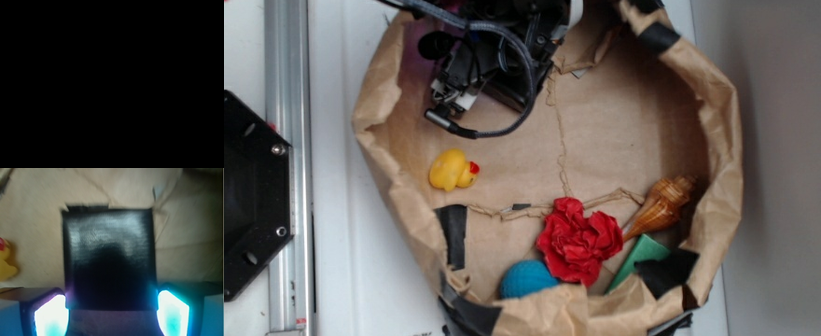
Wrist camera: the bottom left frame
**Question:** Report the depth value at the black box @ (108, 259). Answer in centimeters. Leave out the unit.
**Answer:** 7.6

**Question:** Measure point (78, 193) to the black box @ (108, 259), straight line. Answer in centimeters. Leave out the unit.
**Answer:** 4.8

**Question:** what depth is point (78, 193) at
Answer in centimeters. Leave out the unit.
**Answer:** 7.4

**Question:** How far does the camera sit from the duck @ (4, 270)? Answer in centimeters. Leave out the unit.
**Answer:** 7.5

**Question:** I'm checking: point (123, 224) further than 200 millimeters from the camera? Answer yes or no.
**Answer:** No

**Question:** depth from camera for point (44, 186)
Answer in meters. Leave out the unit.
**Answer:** 0.075

